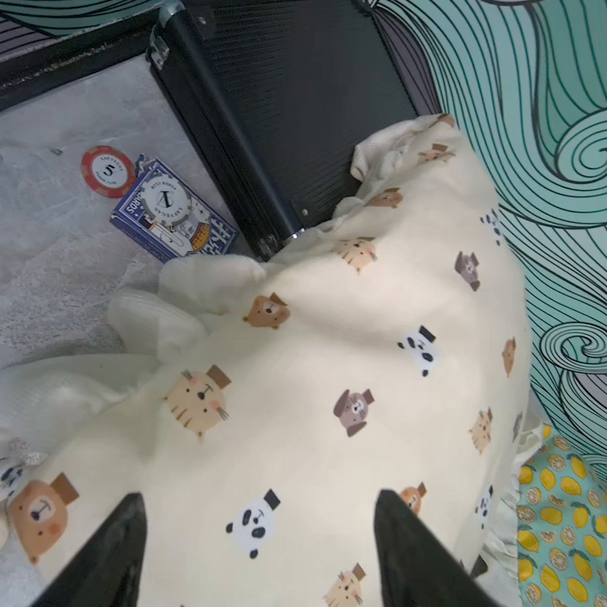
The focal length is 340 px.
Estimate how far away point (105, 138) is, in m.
0.27
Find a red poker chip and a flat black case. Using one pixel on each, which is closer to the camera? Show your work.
Red poker chip: pixel (108, 171), depth ≈ 26.9 cm
Flat black case: pixel (307, 105), depth ≈ 31.8 cm
Comparison: 26.9 < 31.8
Answer: red poker chip
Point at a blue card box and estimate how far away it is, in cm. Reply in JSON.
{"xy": [186, 238], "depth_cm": 27.5}
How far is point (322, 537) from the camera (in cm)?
16.0
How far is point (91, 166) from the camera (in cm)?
26.3
